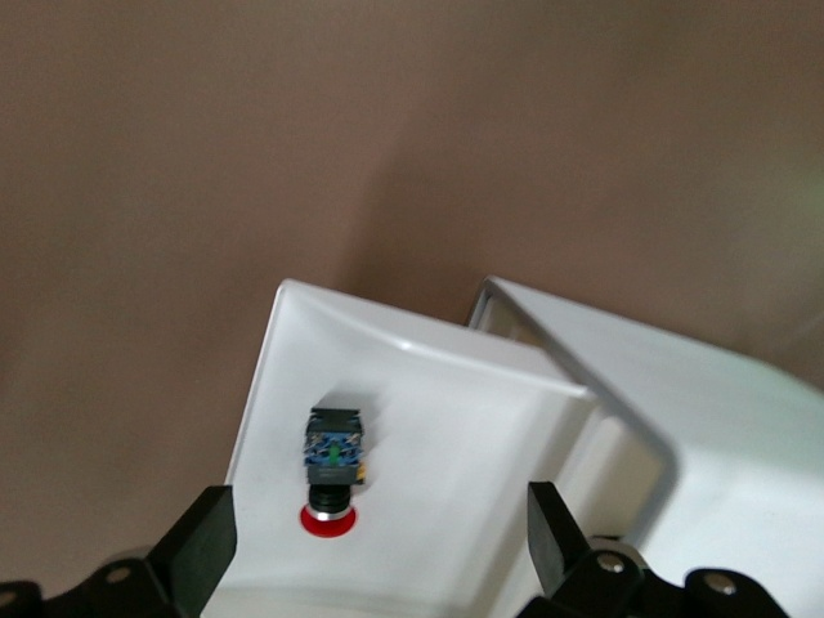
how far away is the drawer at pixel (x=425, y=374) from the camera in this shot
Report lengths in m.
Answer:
~0.330m
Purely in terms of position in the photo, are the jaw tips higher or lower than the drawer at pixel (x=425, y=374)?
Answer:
lower
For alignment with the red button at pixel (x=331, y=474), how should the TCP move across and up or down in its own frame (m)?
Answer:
left: 0.042m, then down: 0.063m
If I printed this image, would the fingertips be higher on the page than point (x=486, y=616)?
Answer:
yes
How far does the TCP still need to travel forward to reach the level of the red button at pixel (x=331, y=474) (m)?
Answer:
~0.151m
